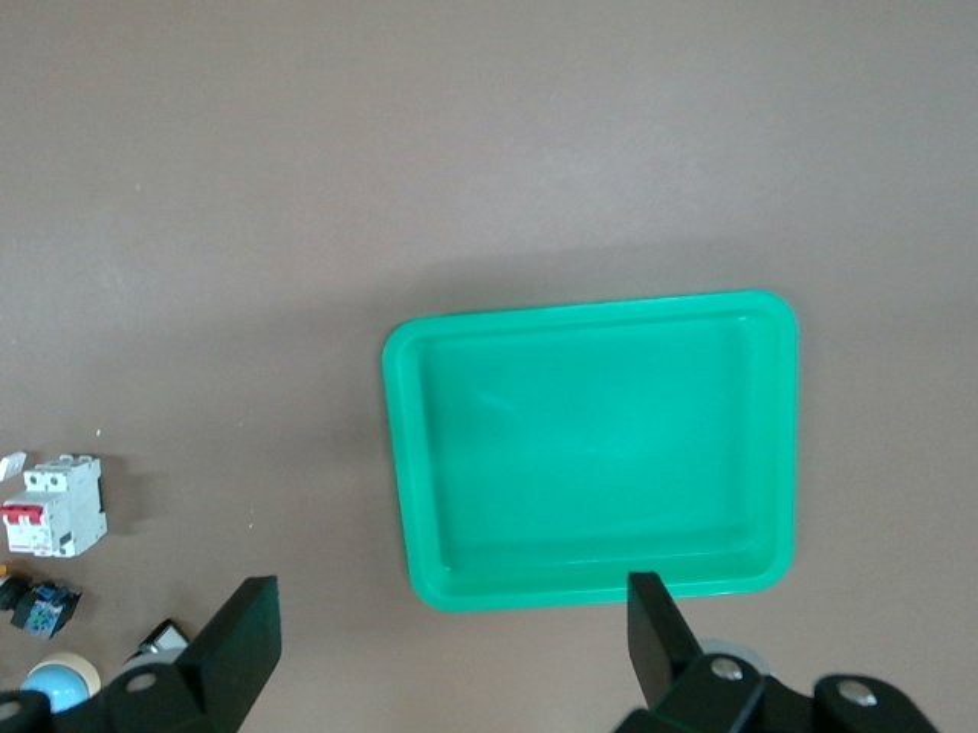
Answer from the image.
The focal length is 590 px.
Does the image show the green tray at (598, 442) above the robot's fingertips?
yes
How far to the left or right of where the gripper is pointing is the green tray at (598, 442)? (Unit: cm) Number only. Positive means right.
10.6
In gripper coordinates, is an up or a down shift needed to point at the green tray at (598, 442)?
down
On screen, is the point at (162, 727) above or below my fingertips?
below
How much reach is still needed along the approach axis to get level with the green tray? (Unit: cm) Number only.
34.8
